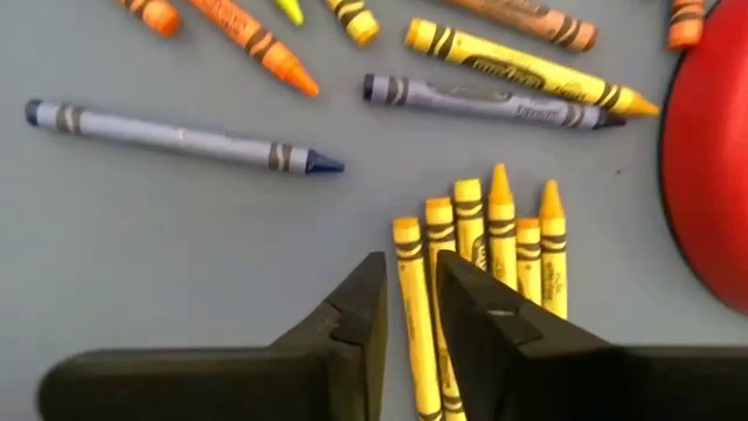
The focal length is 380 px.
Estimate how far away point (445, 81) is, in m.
0.127
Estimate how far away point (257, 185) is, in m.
0.123
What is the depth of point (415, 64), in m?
0.125
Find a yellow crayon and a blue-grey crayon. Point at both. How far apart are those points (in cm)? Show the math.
Yellow crayon: at (445, 42), depth: about 12.0 cm
Blue-grey crayon: at (61, 117), depth: about 10.9 cm
Offset across the image: about 11.6 cm
Depth offset = 12.0 - 10.9 = 1.1 cm
Straight-line distance = sqrt(offset across the image^2 + depth offset^2) = sqrt(11.6^2 + 1.1^2) = 11.7 cm
